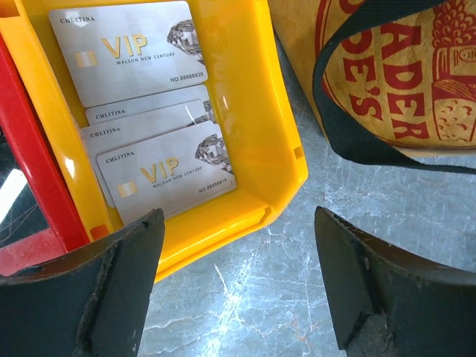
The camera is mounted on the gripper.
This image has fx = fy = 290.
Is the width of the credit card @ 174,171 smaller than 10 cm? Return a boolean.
true
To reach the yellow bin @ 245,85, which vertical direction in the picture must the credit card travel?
up
